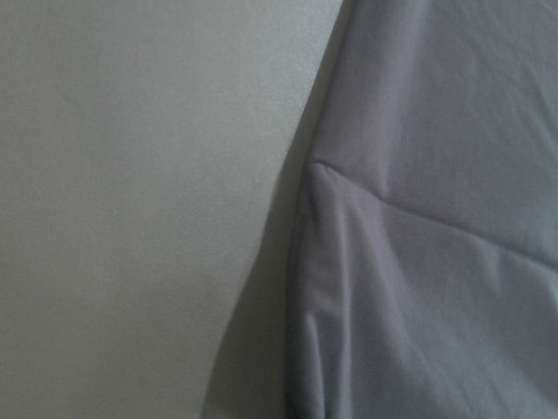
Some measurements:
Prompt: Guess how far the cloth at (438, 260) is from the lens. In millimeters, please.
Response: 215 millimeters

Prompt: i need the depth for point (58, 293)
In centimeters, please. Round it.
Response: 14 centimeters

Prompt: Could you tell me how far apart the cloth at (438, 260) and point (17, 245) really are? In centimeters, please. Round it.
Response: 17 centimeters

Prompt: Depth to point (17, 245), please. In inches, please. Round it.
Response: 5 inches

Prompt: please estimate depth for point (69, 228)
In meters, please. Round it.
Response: 0.14 meters

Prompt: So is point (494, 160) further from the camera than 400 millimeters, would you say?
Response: Nope

